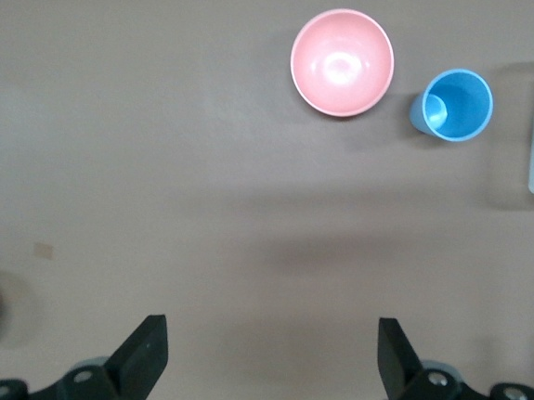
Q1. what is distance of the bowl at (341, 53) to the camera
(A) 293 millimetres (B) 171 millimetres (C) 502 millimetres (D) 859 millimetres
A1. C

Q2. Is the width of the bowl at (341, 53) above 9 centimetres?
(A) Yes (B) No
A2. A

